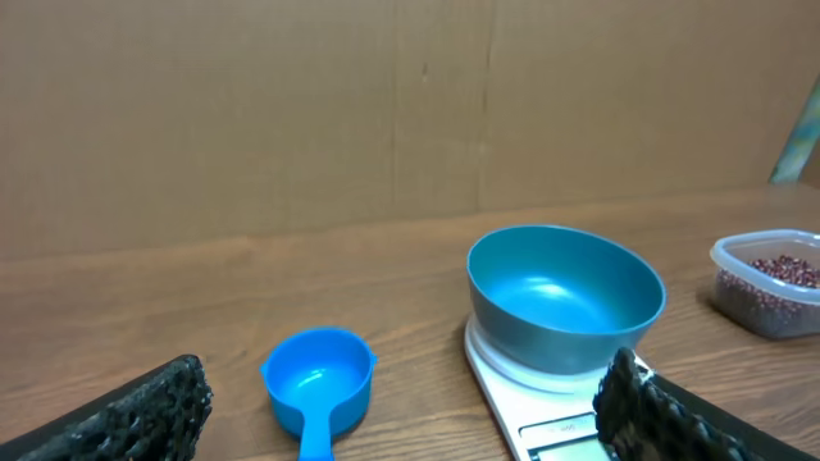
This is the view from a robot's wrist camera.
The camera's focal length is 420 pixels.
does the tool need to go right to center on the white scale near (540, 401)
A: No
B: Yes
B: Yes
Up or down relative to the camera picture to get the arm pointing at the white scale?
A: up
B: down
B: down
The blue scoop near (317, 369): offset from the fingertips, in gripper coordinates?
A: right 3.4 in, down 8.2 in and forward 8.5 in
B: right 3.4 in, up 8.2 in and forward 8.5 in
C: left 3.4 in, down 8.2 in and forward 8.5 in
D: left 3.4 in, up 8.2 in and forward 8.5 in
C: left 3.4 in, down 8.2 in and forward 8.5 in
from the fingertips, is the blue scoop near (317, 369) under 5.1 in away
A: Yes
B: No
B: No
